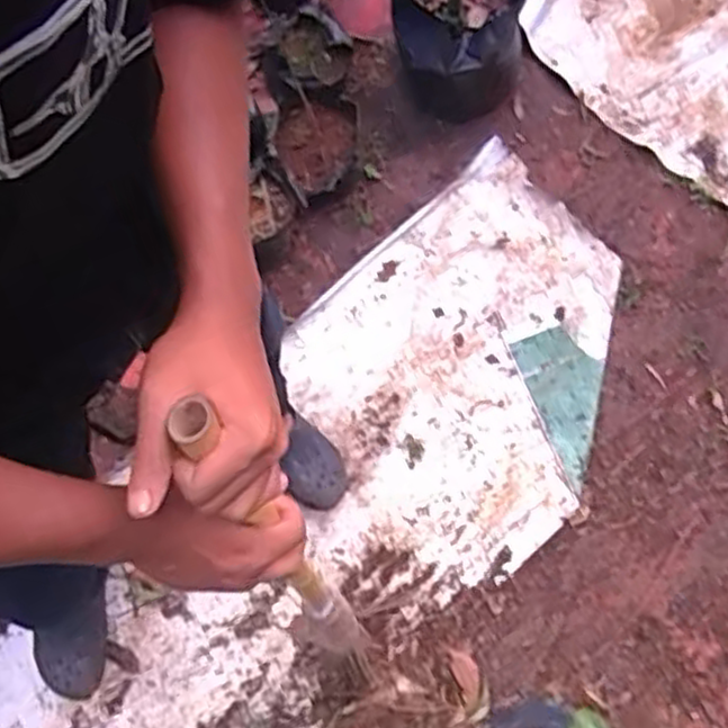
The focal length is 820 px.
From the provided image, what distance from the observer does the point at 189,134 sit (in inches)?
18.97

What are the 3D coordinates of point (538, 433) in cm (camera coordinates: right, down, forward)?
(30.0, 12.0, 140.9)

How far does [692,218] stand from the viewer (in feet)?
4.90

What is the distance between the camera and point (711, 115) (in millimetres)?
1530

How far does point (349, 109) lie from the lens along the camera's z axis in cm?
145.3

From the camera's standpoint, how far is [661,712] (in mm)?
1299

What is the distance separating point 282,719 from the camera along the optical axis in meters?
1.34

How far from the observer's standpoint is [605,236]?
1.51 metres

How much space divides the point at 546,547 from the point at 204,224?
105.5 centimetres

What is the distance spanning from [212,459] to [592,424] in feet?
3.48

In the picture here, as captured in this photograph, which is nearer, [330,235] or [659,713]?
[659,713]

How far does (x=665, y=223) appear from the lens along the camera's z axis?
1.50 m

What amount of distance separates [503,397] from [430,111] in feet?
1.83

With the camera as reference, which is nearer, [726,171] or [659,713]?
[659,713]

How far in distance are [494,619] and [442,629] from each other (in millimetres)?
86

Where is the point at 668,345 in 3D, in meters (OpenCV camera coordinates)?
(0.543, -0.032, 1.447)

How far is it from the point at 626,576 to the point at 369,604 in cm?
42.7

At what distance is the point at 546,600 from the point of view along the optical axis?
1.36 metres

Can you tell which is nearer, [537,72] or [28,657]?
[28,657]

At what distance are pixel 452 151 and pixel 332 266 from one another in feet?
1.04

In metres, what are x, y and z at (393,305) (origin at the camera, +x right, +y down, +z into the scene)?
(0.053, -0.106, 1.474)
